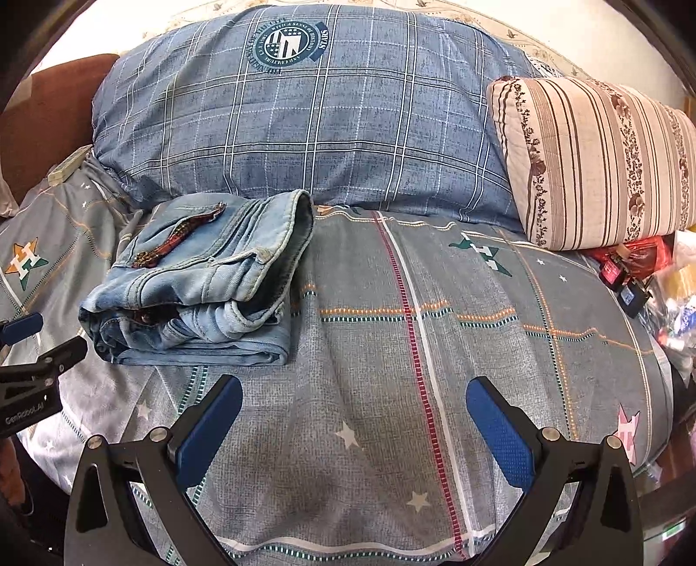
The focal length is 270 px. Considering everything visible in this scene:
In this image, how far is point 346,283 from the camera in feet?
0.943

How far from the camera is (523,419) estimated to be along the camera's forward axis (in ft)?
0.233

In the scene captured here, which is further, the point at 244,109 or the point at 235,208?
the point at 244,109

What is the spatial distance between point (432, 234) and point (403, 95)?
27.6 centimetres

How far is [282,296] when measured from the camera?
0.666 ft

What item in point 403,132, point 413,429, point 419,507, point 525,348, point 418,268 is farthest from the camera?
point 403,132

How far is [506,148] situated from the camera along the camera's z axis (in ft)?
1.209

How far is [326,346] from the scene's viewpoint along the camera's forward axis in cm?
20.8

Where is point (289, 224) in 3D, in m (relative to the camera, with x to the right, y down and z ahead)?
(-0.055, -0.063, 0.227)

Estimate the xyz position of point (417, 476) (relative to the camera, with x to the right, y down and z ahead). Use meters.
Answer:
(0.046, 0.126, 0.153)

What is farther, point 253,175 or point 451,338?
point 253,175

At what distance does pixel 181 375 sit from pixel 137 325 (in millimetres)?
57

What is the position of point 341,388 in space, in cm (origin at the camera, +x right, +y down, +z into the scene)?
(-0.8, 7.2, 20.0)

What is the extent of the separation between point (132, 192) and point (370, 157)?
1.683 ft

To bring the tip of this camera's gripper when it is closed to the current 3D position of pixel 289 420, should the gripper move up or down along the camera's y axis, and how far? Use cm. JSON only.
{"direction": "down", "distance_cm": 4.8}

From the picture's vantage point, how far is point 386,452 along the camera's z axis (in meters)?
0.166

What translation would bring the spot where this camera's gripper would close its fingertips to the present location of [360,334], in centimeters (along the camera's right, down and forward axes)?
(0.7, -0.2, 11.0)

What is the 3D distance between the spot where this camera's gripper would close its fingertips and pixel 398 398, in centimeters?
8.9

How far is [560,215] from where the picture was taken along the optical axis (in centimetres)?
34.8

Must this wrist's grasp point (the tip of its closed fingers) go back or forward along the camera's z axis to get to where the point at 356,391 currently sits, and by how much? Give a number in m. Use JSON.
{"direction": "forward", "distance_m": 0.070}

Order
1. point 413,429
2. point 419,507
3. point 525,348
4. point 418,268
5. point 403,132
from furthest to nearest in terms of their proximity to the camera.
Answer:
point 403,132, point 418,268, point 525,348, point 413,429, point 419,507

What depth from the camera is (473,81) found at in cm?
34.3

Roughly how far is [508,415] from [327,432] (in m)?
0.116

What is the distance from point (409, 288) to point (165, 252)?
255 millimetres

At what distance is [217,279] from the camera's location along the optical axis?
16.2 centimetres

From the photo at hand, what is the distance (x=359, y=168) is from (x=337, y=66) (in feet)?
0.715

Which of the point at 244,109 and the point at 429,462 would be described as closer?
the point at 429,462
